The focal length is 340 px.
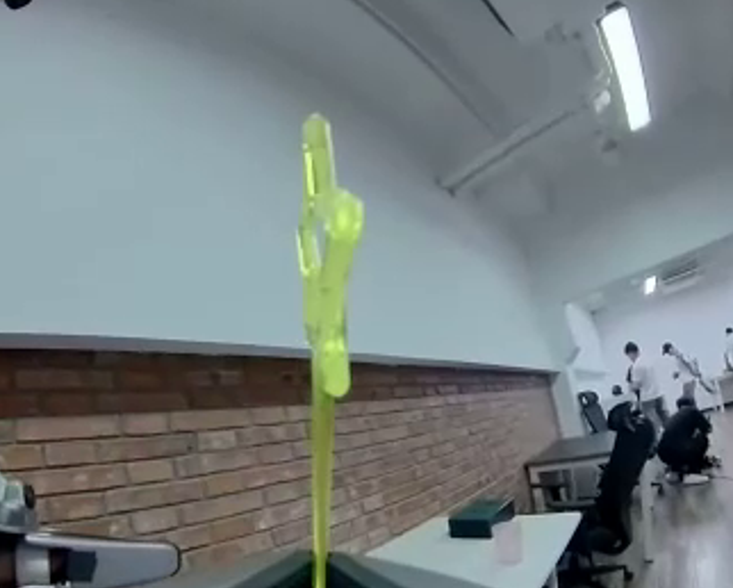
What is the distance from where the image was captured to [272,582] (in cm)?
6.9

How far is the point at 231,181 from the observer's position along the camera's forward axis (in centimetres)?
107.1

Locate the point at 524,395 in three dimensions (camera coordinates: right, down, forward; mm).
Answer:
(1299, 763, 2598)

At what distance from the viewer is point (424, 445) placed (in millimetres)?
1395

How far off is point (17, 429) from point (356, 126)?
2026 millimetres

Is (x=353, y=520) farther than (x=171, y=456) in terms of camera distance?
Yes

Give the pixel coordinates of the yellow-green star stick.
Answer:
[322, 381]

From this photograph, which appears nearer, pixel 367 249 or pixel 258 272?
pixel 258 272

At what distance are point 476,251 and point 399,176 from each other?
84.4 centimetres

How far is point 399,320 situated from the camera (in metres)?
1.390

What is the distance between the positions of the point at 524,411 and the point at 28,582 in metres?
2.877

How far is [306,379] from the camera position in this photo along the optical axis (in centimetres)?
108.2

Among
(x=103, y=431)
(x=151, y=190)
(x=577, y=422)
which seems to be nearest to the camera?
(x=103, y=431)

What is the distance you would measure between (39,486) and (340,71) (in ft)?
7.904

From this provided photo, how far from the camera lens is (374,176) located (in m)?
1.812

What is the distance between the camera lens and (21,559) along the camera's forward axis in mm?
96

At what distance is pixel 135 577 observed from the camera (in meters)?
0.135

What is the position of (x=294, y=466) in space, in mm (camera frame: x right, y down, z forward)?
(-207, 499, 899)
